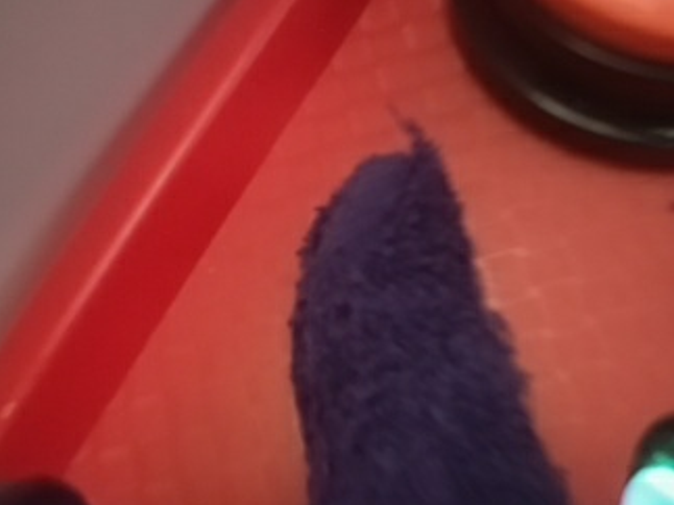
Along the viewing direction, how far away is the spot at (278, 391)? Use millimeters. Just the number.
132
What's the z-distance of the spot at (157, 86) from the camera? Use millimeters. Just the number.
144
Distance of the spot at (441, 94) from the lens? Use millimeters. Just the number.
145
